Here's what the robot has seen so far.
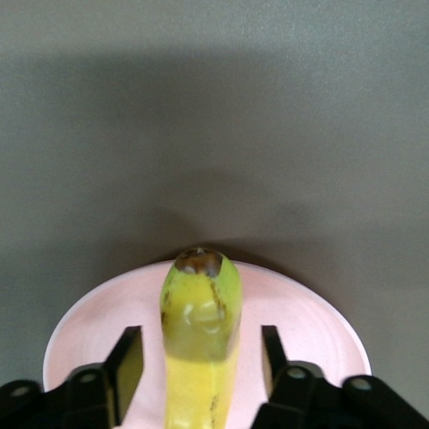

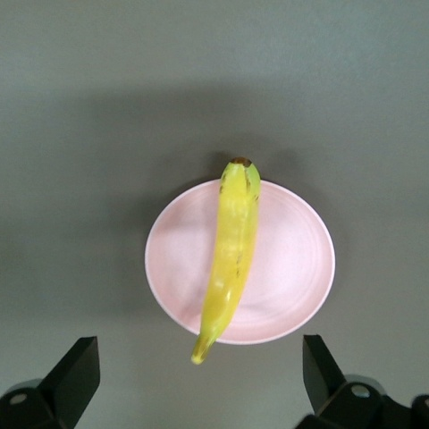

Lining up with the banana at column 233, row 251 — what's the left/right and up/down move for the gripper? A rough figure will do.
Right by 2 cm, up by 1 cm.
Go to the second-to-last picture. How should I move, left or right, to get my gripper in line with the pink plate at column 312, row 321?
Right.
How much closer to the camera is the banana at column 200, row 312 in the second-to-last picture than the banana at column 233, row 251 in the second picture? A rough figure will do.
19 cm.
